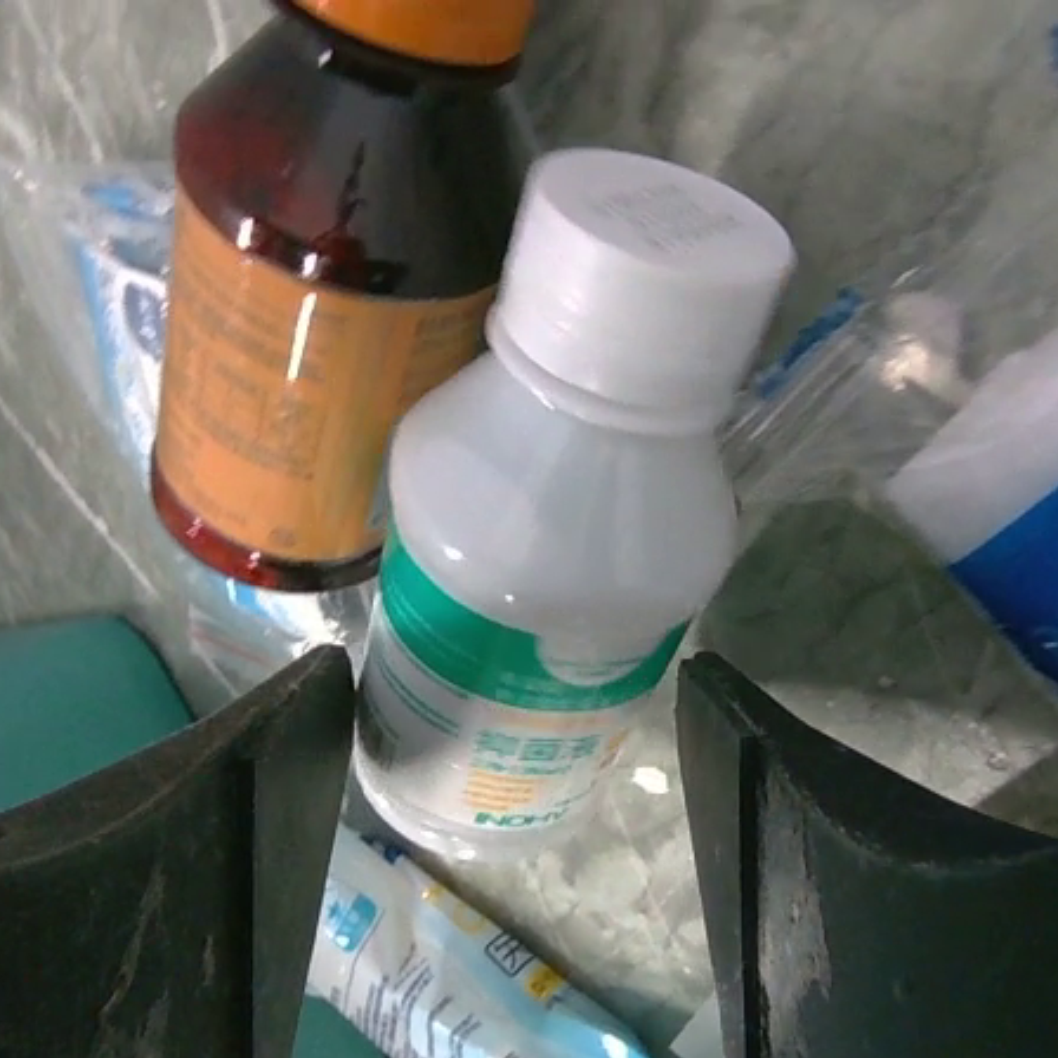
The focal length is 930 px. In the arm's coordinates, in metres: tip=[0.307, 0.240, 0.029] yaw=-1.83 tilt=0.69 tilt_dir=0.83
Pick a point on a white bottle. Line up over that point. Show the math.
White bottle: at (563, 537)
Where the gripper would land: (532, 664)
Error right in the picture ≈ 0.020 m
Error up in the picture ≈ 0.044 m
Picture right, in the arm's axes = (cos(yaw), sin(yaw)) = (cos(-1.83), sin(-1.83)) = (-0.256, -0.967)
Picture up, in the arm's axes = (-sin(yaw), cos(yaw)) = (0.967, -0.256)
Move = error right · picture right + error up · picture up = 0.020 · (-0.256, -0.967) + 0.044 · (0.967, -0.256) = (0.037, -0.031) m
Goal = tip + move = (0.307, 0.240) + (0.037, -0.031) = (0.344, 0.209) m
Length of the move = √(0.037² + (-0.031)²) = 0.048 m
Lined up already (within 0.02 m)? 0.048 ≥ 0.02, so no
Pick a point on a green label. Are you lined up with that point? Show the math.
Green label: at (478, 655)
Where the gripper would land: (532, 664)
Error right in the picture ≈ 0.012 m (measured parallel to the ground, though from here the point appears left of the landing spot)
Error up in the picture ≈ 0.027 m
Picture right, in the arm's axes = (cos(yaw), sin(yaw)) = (cos(-1.83), sin(-1.83)) = (-0.256, -0.967)
Picture up, in the arm's axes = (-sin(yaw), cos(yaw)) = (0.967, -0.256)
Move = error right · picture right + error up · picture up = 0.012 · (-0.256, -0.967) + 0.027 · (0.967, -0.256) = (0.023, -0.019) m
Goal = tip + move = (0.307, 0.240) + (0.023, -0.019) = (0.330, 0.221) m
Length of the move = √(0.023² + (-0.019)²) = 0.030 m
Lined up (within 0.02 m)? 0.030 ≥ 0.02, so no
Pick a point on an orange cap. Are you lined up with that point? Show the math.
Orange cap: at (452, 46)
Where the gripper would land: (532, 664)
Error right in the picture ≈ -0.005 m
Error up in the picture ≈ 0.089 m
Picture right, in the arm's axes = (cos(yaw), sin(yaw)) = (cos(-1.83), sin(-1.83)) = (-0.256, -0.967)
Picture up, in the arm's axes = (-sin(yaw), cos(yaw)) = (0.967, -0.256)
Move = error right · picture right + error up · picture up = -0.005 · (-0.256, -0.967) + 0.089 · (0.967, -0.256) = (0.087, -0.018) m
Goal = tip + move = (0.307, 0.240) + (0.087, -0.018) = (0.394, 0.222) m
Length of the move = √(0.087² + (-0.018)²) = 0.089 m
Lined up (within 0.02 m)? 0.089 ≥ 0.02, so no
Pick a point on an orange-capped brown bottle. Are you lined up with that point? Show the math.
Orange-capped brown bottle: at (353, 159)
Where the gripper would land: (532, 664)
Error right in the picture ≈ -0.011 m
Error up in the picture ≈ 0.078 m
Picture right, in the arm's axes = (cos(yaw), sin(yaw)) = (cos(-1.83), sin(-1.83)) = (-0.256, -0.967)
Picture up, in the arm's axes = (-sin(yaw), cos(yaw)) = (0.967, -0.256)
Move = error right · picture right + error up · picture up = -0.011 · (-0.256, -0.967) + 0.078 · (0.967, -0.256) = (0.078, -0.009) m
Goal = tip + move = (0.307, 0.240) + (0.078, -0.009) = (0.385, 0.231) m
Length of the move = √(0.078² + (-0.009)²) = 0.079 m
Lined up (within 0.02 m)? 0.079 ≥ 0.02, so no
